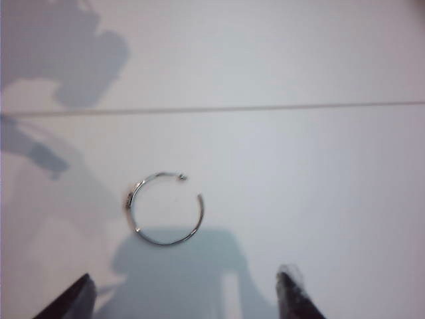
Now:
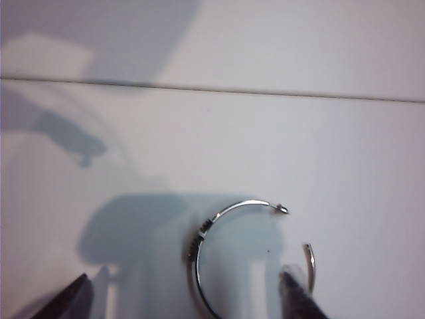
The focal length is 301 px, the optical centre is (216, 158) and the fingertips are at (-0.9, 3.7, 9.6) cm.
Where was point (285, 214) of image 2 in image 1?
[184, 180]
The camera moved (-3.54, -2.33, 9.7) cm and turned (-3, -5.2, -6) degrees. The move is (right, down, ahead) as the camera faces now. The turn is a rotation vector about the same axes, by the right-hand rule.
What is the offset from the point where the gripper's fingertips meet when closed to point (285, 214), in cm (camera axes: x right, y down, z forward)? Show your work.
Same point in image 1: (184, 180)
Lens distortion: small
Without the rotation = (184, 180) rotated by (3, 5.2, 6) degrees = (210, 162)
Shift in x = 210 − 285 = -75 px
Pixels from centre = 210 − 216 = -6 px
Depth = (focal length × move right − pixels from centre × move ahead) ÷ shift = (301 × (-3.54) − (-6) × 9.7) ÷ (-75) = (-1065.54 − (-58.2)) ÷ (-75) = -1007.34 ÷ (-75) = 13.4 cm
Right of the camera = (x − centre x) × depth ÷ focal length = (285 − 216) × 13.4 ÷ 301 = 3.1 cm
Down from the camera = (y − centre y) × depth ÷ focal length = (214 − 158) × 13.4 ÷ 301 = 2.5 cm
Offset = (right, down, depth) − fingertips = (3.1, 2.5, 13.4) − (-0.9, 3.7, 9.6) = (4.0, -1.2, 3.8) cm
Between the fingers? no
